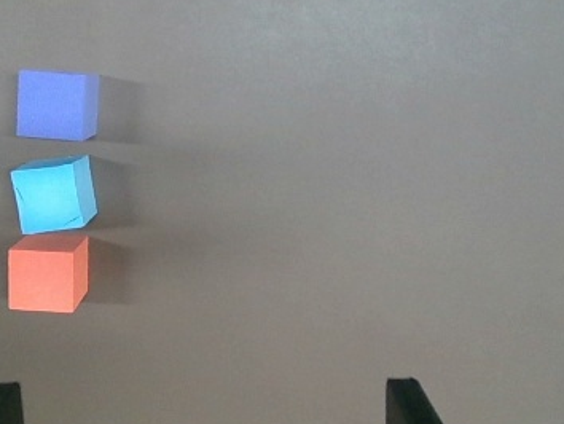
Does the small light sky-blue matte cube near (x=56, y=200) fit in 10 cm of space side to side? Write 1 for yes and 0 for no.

1

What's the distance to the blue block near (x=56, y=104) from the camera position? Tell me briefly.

Close to 55.1 cm.

